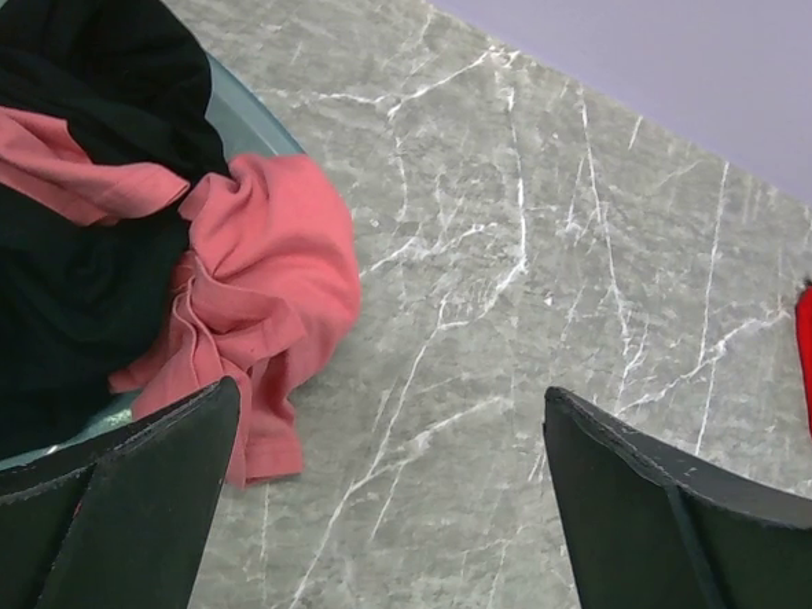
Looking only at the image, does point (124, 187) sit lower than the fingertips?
no

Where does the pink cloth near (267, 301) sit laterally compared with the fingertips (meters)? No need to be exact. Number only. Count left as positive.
+0.07

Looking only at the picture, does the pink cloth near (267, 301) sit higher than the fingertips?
yes

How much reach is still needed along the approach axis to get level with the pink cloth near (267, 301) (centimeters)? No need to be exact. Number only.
10

